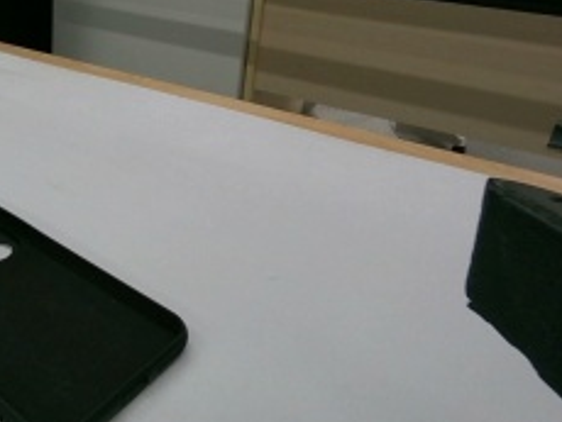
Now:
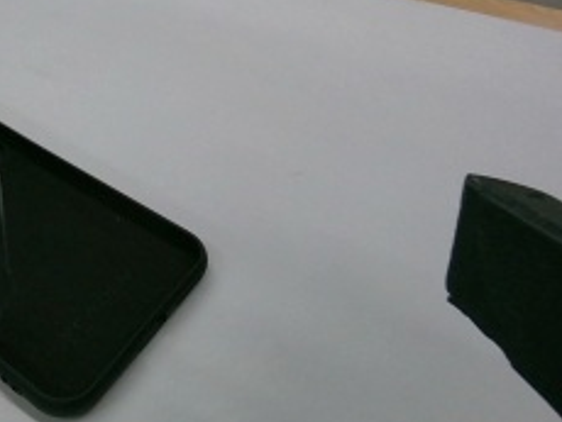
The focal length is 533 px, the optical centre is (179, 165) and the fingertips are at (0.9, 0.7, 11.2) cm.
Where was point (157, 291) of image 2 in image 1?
[142, 360]
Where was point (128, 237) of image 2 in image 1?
[119, 316]
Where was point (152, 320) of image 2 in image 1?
[134, 381]
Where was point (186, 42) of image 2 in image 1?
[186, 171]
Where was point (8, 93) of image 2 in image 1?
[28, 200]
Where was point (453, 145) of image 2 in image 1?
[428, 266]
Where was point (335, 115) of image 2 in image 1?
[313, 235]
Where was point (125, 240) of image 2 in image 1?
[117, 318]
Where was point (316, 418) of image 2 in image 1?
out of view
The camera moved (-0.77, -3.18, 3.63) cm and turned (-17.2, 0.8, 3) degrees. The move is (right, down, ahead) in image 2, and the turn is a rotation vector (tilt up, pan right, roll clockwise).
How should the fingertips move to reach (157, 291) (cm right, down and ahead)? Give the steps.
Match in image 1: (142, 360)
Lens distortion: small
Without the rotation = (142, 360) rotated by (17.2, -0.8, -3) degrees = (143, 194)
Shift in y = 194 - 291 = -97 px
Pixels from centre = 194 - 165 = 29 px
Depth = (focal length × move down - pixels from centre × move ahead) / shift = (533 × (-3.18) - 29 × 3.63) / (-97) = (-1694.94 - 105.27) / (-97) = -1800.21 / (-97) = 18.6 cm
Right of the camera = (x - centre x) × depth / focal length = (157 - 179) × 18.6 / 533 = -0.8 cm
Down from the camera = (y - centre y) × depth / focal length = (291 - 165) × 18.6 / 533 = 4.4 cm
From the fingertips = (right, down, depth) - fingertips = (-0.8, 4.4, 18.6) - (0.9, 0.7, 11.2) = (-1.7, 3.7, 7.4) cm
Is that point where the fingertips would close? no
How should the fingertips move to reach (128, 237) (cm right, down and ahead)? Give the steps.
Match in image 1: (119, 316)
Lens distortion: small
Without the rotation = (119, 316) rotated by (17.2, -0.8, -3) degrees = (117, 155)
Shift in y = 155 - 237 = -82 px
Pixels from centre = 155 - 165 = -10 px
Depth = (focal length × move down - pixels from centre × move ahead) / shift = (533 × (-3.18) - (-10) × 3.63) / (-82) = (-1694.94 - (-36.3)) / (-82) = -1658.64 / (-82) = 20.2 cm
Right of the camera = (x - centre x) × depth / focal length = (128 - 179) × 20.2 / 533 = -1.9 cm
Down from the camera = (y - centre y) × depth / focal length = (237 - 165) × 20.2 / 533 = 2.7 cm
From the fingertips = (right, down, depth) - fingertips = (-1.9, 2.7, 20.2) - (0.9, 0.7, 11.2) = (-2.8, 2.0, 9.0) cm
Is that point where the fingertips would close? no
